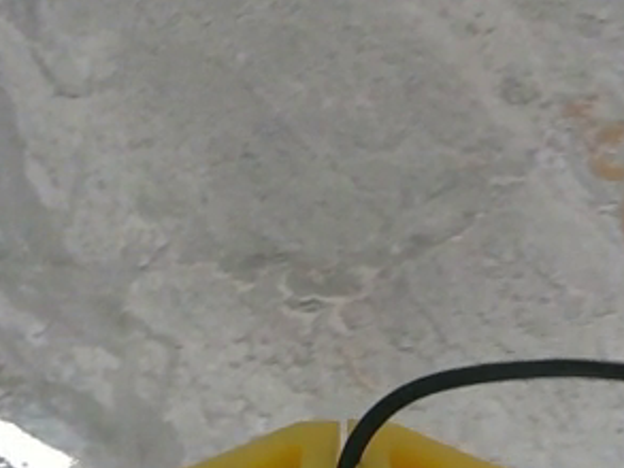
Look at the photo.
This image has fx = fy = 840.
<question>what depth is the spot at [454, 339] at
(in cm)</question>
<answer>17 cm</answer>
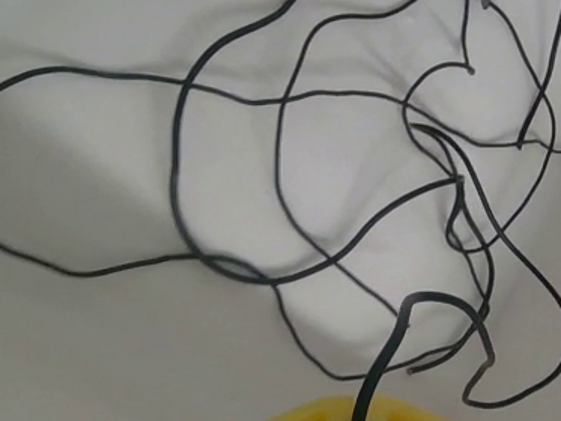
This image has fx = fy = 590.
<question>what depth is the spot at [539, 283] at
(in cm)</question>
<answer>26 cm</answer>
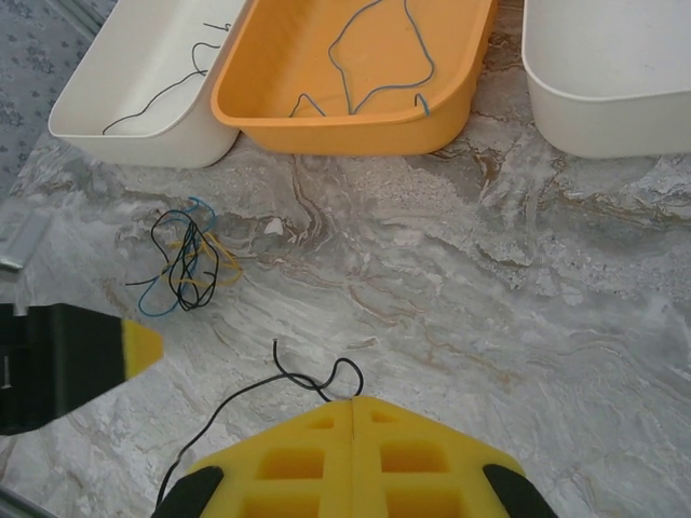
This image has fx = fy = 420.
<question>what depth is the spot at [75, 167] at
(in cm)</question>
<answer>60 cm</answer>
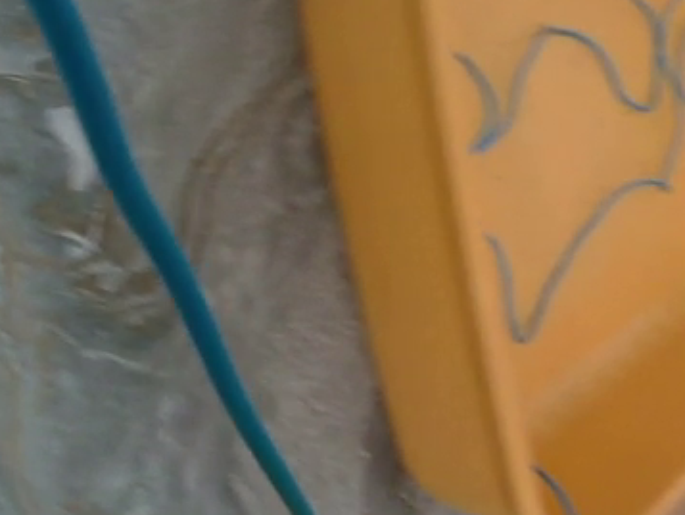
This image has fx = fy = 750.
<question>what depth is the spot at [449, 148] at
(in cm)</question>
<answer>19 cm</answer>
